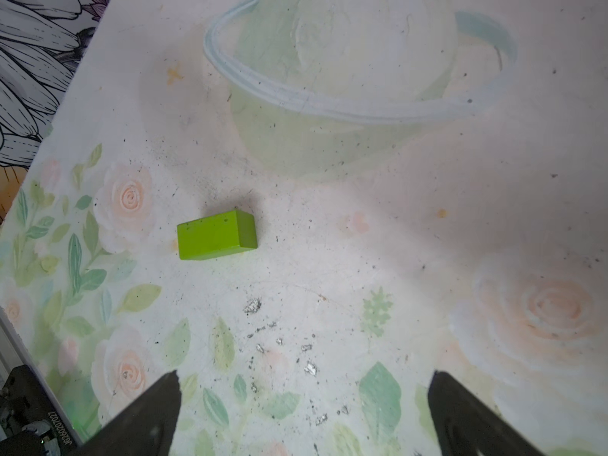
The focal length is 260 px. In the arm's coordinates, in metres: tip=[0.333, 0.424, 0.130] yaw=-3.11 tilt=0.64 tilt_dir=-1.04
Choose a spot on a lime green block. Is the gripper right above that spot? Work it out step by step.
Lime green block: at (214, 236)
Spot straight below the gripper: (350, 321)
Offset right in the image ≈ -0.105 m
Offset up in the image ≈ 0.063 m
Image right, in the arm's axes = (cos(yaw), sin(yaw)) = (cos(-3.11), sin(-3.11)) = (-1.000, -0.032)
Image up, in the arm's axes = (-sin(yaw), cos(yaw)) = (0.032, -1.000)
Move = offset right × image right + offset up × image up = -0.105 × (-1.000, -0.032) + 0.063 × (0.032, -1.000) = (0.107, -0.060) m
Goal = tip + move = (0.333, 0.424) + (0.107, -0.060) = (0.440, 0.364) m
Distance to move = √(0.107² + (-0.060)²) = 0.123 m
Lined up (within 0.02 m)? 0.123 ≥ 0.02, so no
